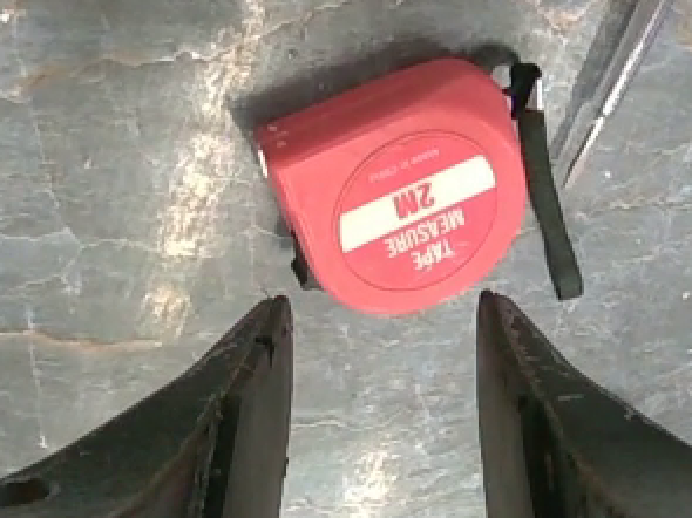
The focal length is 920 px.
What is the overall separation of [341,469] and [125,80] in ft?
0.457

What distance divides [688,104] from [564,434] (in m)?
0.194

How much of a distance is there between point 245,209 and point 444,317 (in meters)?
0.072

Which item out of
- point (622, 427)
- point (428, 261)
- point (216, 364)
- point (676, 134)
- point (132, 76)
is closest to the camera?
point (622, 427)

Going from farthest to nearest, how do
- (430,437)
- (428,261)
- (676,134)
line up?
(430,437) → (676,134) → (428,261)

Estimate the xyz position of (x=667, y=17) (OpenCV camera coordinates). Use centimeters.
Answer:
(8.6, -6.5, 23.9)

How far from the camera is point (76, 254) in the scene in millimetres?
218

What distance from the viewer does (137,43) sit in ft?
0.647

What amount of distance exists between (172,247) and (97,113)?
0.039 metres

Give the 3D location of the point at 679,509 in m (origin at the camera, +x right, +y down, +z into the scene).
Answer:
(0.024, 0.018, 0.066)

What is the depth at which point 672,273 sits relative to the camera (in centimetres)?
28.9

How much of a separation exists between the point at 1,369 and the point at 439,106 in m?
0.122

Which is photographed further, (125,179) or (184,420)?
(125,179)

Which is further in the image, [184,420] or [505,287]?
[505,287]

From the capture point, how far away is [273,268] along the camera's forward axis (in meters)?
0.238

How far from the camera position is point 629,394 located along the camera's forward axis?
1.025 ft

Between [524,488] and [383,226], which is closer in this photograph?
[524,488]

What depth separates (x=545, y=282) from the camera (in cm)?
27.3

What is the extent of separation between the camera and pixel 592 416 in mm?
95

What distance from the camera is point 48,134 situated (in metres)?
0.201

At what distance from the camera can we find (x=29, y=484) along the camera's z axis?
0.255ft

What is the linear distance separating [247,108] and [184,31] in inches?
0.93

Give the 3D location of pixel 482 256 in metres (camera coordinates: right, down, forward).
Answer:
(0.035, -0.001, 0.232)
